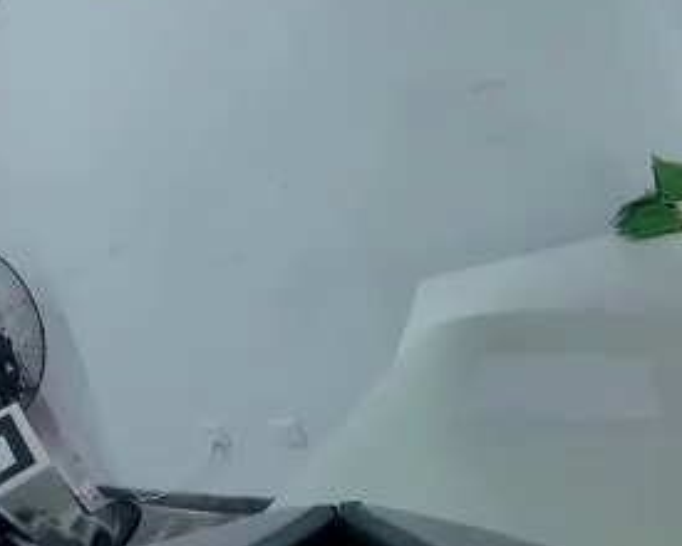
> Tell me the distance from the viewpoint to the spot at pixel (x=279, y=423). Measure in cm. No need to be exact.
Roughly 102 cm from the viewpoint.
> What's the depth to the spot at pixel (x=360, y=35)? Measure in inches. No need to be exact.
The camera is 28 in from the spot at pixel (x=360, y=35).
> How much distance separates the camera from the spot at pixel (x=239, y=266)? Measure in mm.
Its depth is about 912 mm.
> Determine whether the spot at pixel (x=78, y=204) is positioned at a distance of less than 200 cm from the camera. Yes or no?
yes
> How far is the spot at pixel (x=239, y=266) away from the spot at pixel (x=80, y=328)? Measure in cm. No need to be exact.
The distance is about 74 cm.
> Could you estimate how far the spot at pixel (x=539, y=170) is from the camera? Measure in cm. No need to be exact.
That's 67 cm.
